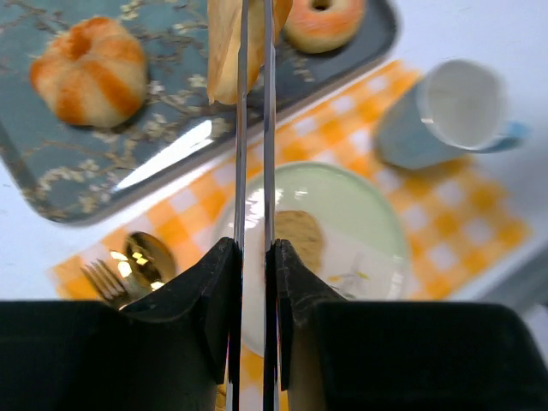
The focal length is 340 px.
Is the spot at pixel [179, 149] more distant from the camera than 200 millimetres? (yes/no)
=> yes
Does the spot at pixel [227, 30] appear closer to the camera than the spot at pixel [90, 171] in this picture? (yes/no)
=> yes
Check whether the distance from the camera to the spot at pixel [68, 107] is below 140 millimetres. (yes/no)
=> no
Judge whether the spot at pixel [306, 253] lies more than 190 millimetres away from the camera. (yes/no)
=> yes
